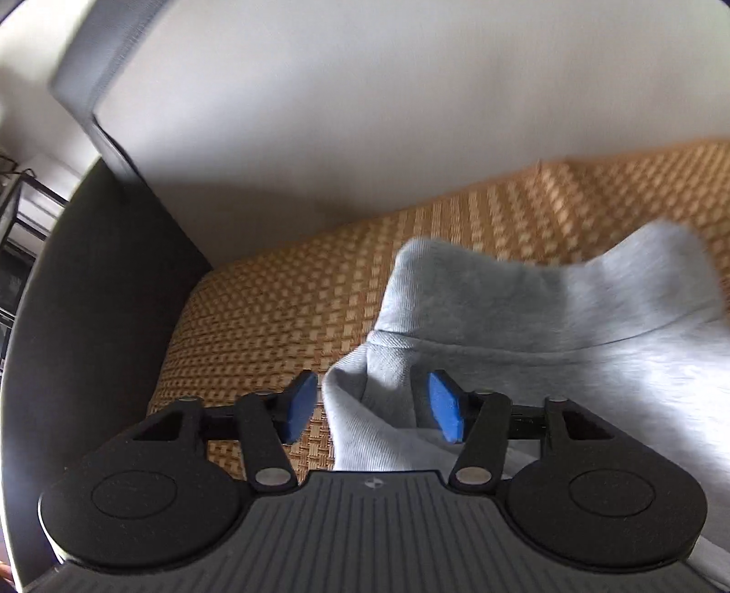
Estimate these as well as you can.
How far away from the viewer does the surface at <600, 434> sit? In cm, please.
6.9cm.

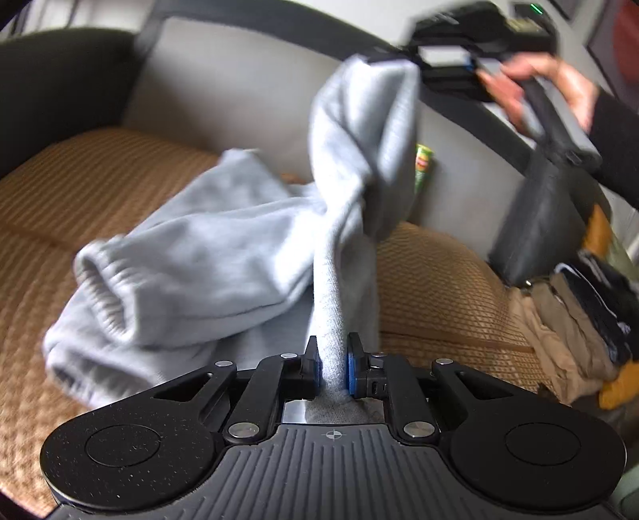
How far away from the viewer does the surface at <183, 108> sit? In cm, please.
58.9cm.

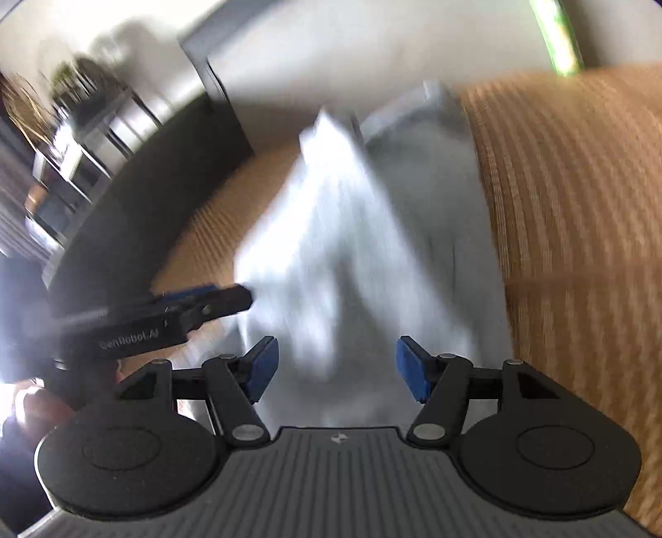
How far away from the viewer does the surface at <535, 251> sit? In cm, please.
21.5cm.

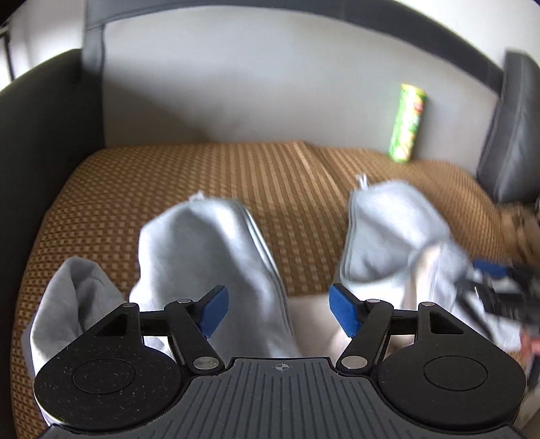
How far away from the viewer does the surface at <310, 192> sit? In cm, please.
44.4cm.

